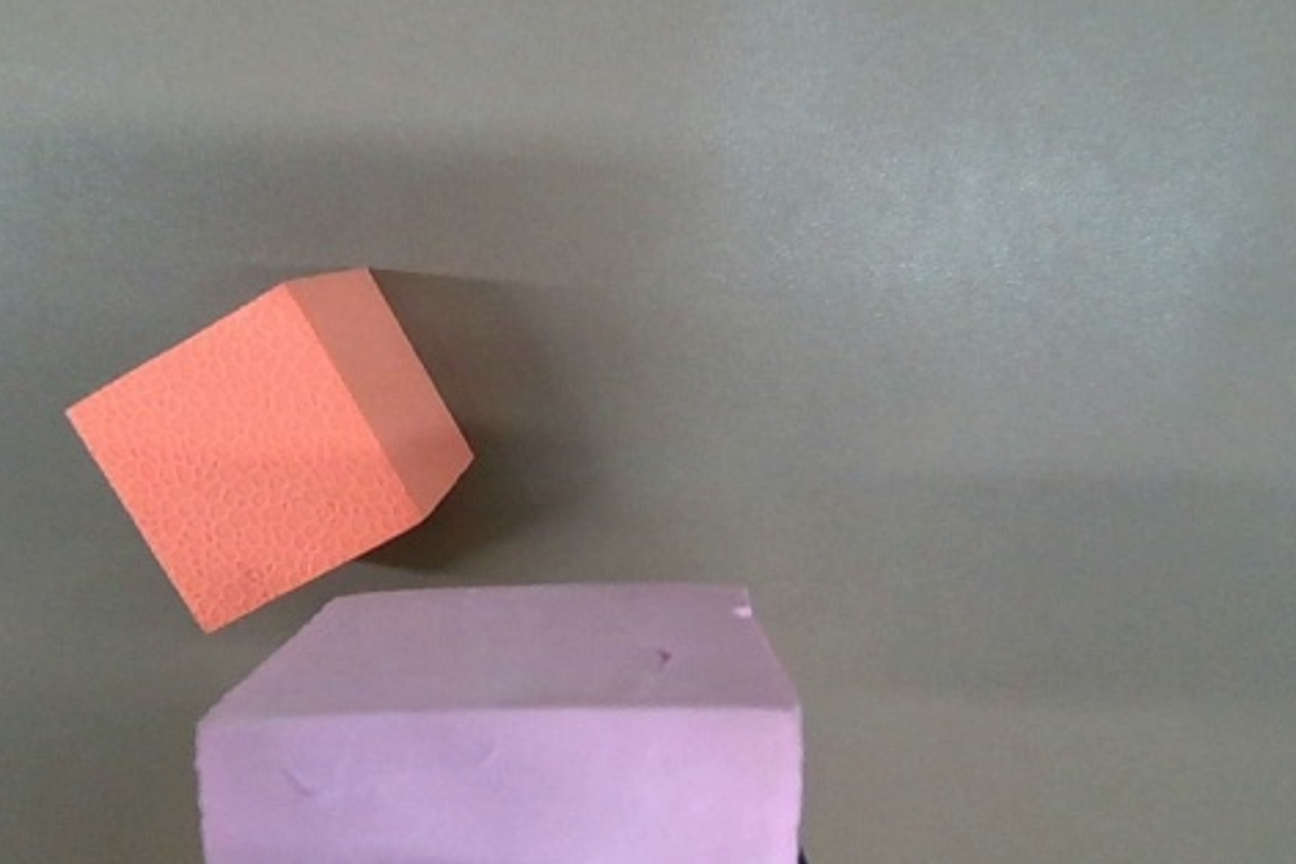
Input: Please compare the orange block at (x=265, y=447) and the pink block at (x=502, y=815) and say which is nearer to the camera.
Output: The pink block.
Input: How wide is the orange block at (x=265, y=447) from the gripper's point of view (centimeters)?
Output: 8.0 cm.
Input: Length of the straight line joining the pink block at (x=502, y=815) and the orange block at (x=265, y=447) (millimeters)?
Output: 140 mm.
